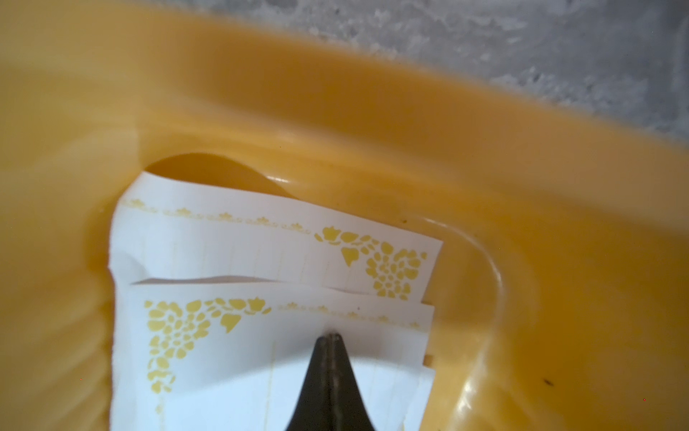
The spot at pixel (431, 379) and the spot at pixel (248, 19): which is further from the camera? The spot at pixel (431, 379).
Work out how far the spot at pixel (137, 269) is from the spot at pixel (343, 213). 0.075 meters.
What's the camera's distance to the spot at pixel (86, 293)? 0.076 meters.
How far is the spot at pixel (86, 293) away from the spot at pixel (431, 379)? 0.127 meters.
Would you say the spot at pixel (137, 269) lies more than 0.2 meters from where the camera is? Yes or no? No.
